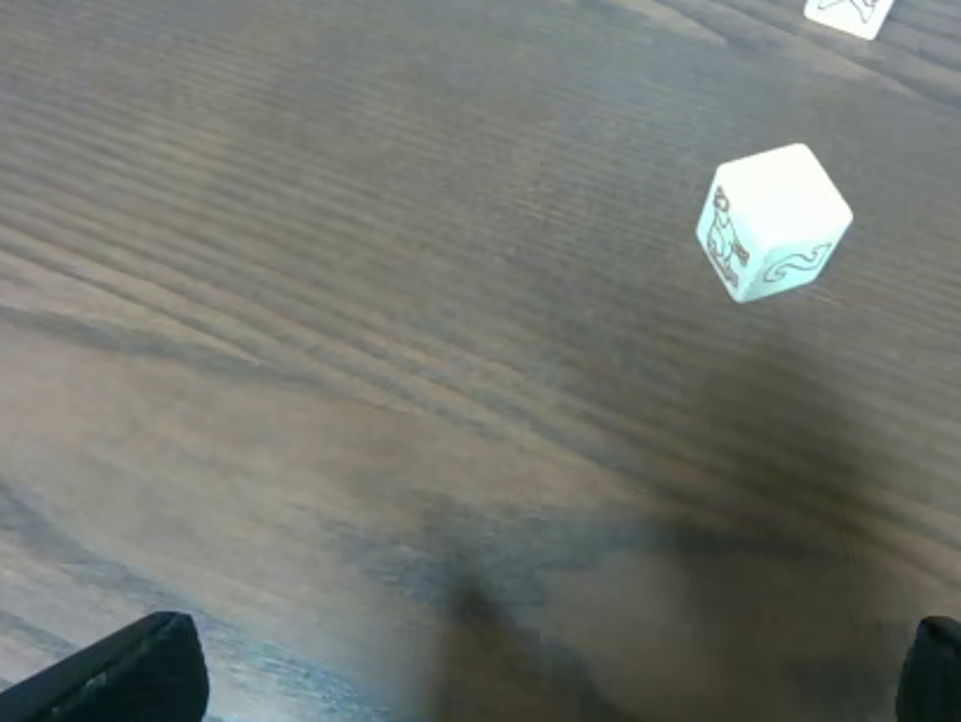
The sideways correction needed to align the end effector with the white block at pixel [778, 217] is 6.4 cm to the right.
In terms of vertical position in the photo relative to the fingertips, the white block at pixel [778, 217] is further up.
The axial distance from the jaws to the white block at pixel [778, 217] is 13.7 cm.
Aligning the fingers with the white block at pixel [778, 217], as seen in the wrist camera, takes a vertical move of 2.2 cm up.
